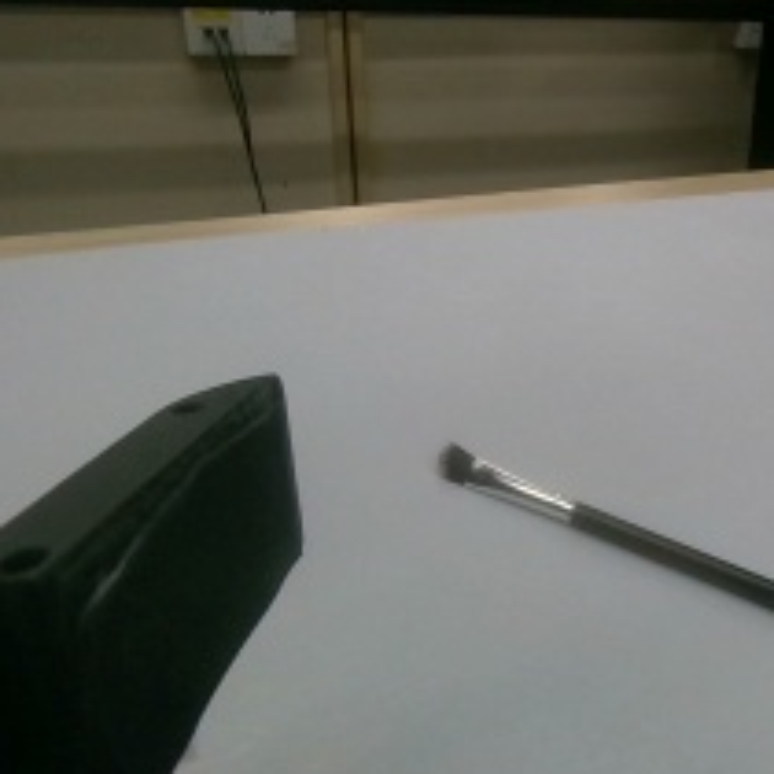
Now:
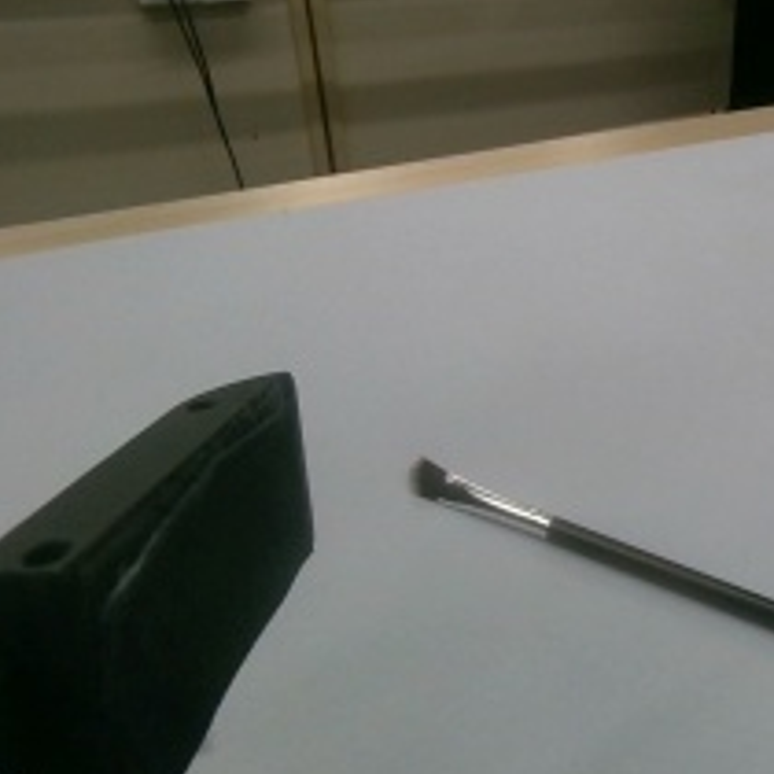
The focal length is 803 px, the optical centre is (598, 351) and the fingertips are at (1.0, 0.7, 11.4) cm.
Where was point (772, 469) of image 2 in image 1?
out of view
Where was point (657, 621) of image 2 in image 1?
[677, 602]
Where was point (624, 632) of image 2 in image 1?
[644, 611]
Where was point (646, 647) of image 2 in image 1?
[666, 625]
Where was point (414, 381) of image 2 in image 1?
[439, 379]
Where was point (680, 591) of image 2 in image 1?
[700, 577]
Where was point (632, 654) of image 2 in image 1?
[651, 631]
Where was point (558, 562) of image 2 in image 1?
[581, 546]
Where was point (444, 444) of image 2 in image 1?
[467, 434]
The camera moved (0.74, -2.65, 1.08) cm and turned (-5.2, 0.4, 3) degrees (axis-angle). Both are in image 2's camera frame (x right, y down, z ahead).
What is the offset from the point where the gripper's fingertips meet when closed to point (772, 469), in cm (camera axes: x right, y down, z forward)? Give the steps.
Same point in image 1: out of view, so can't triangulate
Estimated depth ≈ 28.5 cm
Right of the camera = (x − centre x) × depth / focal length = (772 − 598) × 28.5 / 803 = 6.2 cm
Down from the camera = (y − centre y) × depth / focal length = (469 − 351) × 28.5 / 803 = 4.2 cm
Offset = (right, down, depth) − fingertips = (6.2, 4.2, 28.5) − (1.0, 0.7, 11.4) = (5.2, 3.5, 17.1) cm
Would the fingertips close on that exact spot? no
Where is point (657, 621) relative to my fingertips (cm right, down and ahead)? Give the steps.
Same point in image 1: (677, 602)
Lens distortion: small
Without the rotation = (677, 602) rotated by (5.2, -0.4, -3) degrees = (680, 520)
Shift in y = 520 − 621 = -101 px
Pixels from centre = 520 − 351 = 169 px
Depth = (focal length × move down − pixels from centre × move ahead) / shift = (803 × (-2.65) − 169 × 1.08) / (-101) = (-2127.95 − 182.52) / (-101) = -2310.47 / (-101) = 22.9 cm
Right of the camera = (x − centre x) × depth / focal length = (657 − 598) × 22.9 / 803 = 1.7 cm
Down from the camera = (y − centre y) × depth / focal length = (621 − 351) × 22.9 / 803 = 7.7 cm
Offset = (right, down, depth) − fingertips = (1.7, 7.7, 22.9) − (1.0, 0.7, 11.4) = (0.7, 7.0, 11.5) cm
Would the fingertips close on that exact spot? no
